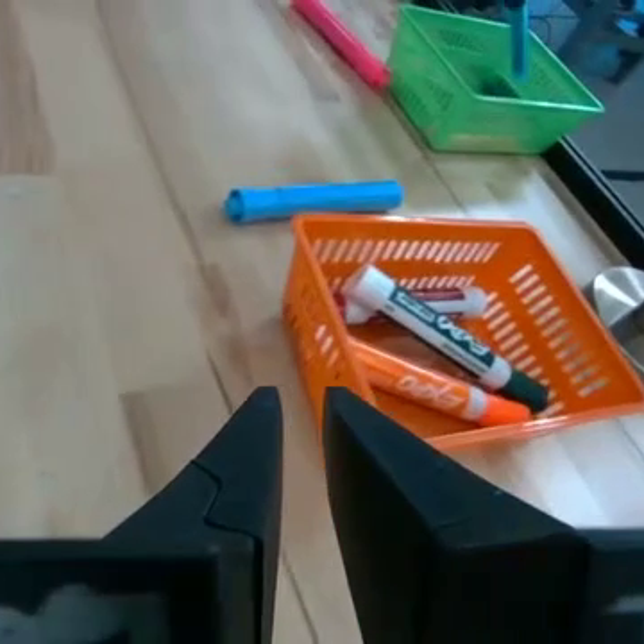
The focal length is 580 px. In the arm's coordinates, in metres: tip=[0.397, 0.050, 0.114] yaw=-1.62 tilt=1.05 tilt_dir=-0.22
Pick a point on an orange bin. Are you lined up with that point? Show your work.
Orange bin: pixel (437, 253)
Going straight down, the gripper lands at: (187, 585)
Gap right in the picture ≈ 0.111 m
Gap up in the picture ≈ 0.161 m
Picture right, in the arm's axes = (cos(yaw), sin(yaw)) = (cos(-1.62), sin(-1.62)) = (-0.049, -0.999)
Picture up, in the arm's axes = (-sin(yaw), cos(yaw)) = (0.999, -0.049)
Move = gap right × picture right + gap up × picture up = 0.111 × (-0.049, -0.999) + 0.161 × (0.999, -0.049) = (0.155, -0.119) m
New position = tip + move = (0.397, 0.050) + (0.155, -0.119) = (0.552, -0.069) m
Distance to move = √(0.155² + (-0.119)²) = 0.195 m
Lined up (within 0.02 m)? 0.195 ≥ 0.02, so no
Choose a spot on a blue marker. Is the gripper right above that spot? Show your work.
Blue marker: pixel (254, 204)
Going straight down, the gripper lands at: (187, 585)
Gap right in the picture ≈ 0.018 m
Gap up in the picture ≈ 0.189 m
Picture right, in the arm's axes = (cos(yaw), sin(yaw)) = (cos(-1.62), sin(-1.62)) = (-0.049, -0.999)
Picture up, in the arm's axes = (-sin(yaw), cos(yaw)) = (0.999, -0.049)
Move = gap right × picture right + gap up × picture up = 0.018 × (-0.049, -0.999) + 0.189 × (0.999, -0.049) = (0.188, -0.027) m
New position = tip + move = (0.397, 0.050) + (0.188, -0.027) = (0.585, 0.023) m
Distance to move = √(0.188² + (-0.027)²) = 0.190 m
Lined up (within 0.02 m)? 0.190 ≥ 0.02, so no
